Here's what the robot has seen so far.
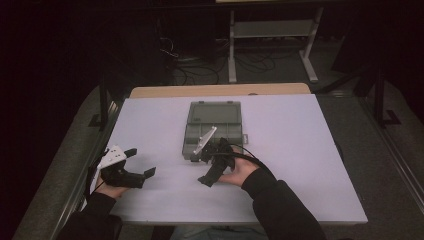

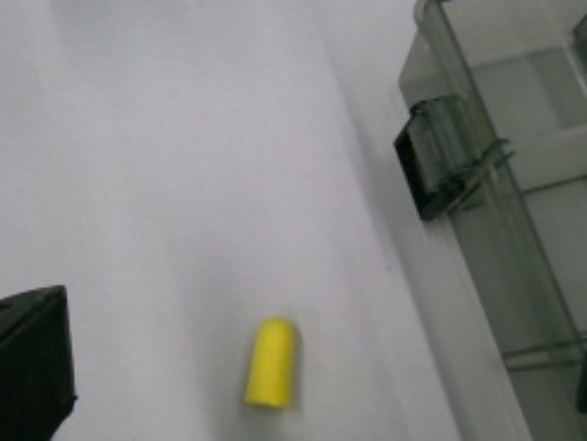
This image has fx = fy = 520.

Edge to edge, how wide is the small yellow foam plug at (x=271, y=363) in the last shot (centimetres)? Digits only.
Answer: 1.2
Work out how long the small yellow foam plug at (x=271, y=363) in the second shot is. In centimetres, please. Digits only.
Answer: 2.5
